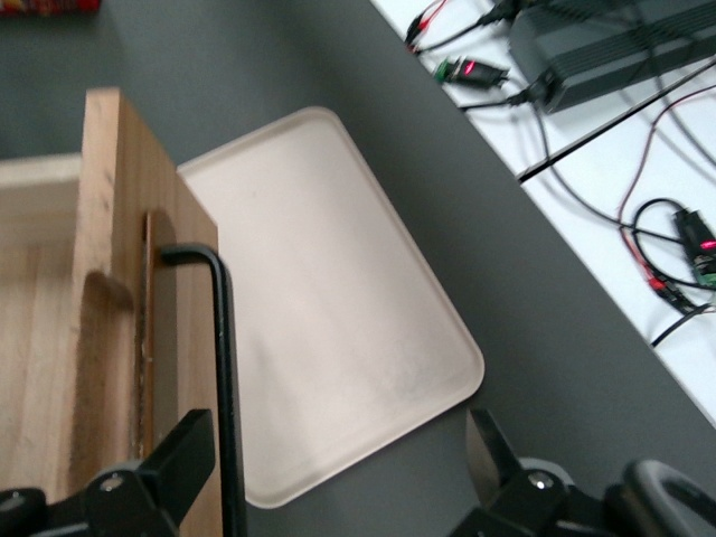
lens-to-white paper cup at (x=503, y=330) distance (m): White paper cup not visible.
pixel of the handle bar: (x=220, y=369)
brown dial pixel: Not in view.
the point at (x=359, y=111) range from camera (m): 0.541
